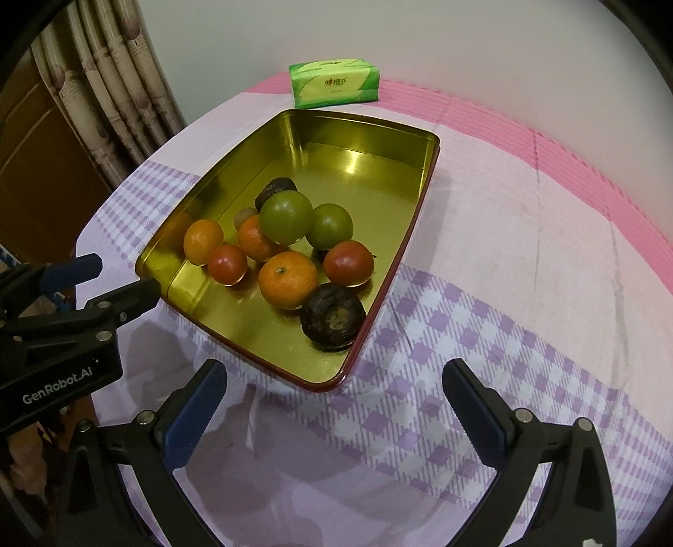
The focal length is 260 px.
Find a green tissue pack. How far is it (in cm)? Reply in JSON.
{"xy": [337, 80], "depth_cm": 29.2}
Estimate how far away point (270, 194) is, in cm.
20.0
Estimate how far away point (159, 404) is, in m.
0.152
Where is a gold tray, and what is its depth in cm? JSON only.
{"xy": [370, 165], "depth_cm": 24.6}
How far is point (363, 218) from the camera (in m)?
0.213
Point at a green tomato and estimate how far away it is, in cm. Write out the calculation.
Position in the image: (286, 215)
Endpoints: (273, 240), (299, 192)
Size in the image = √((299 − 273)² + (240 − 192)²) = 55 px
Actual size ≈ 3.5 cm
Depth = focal length × actual size ÷ size in the image = 260 × 3.5 ÷ 55 = 16.5 cm
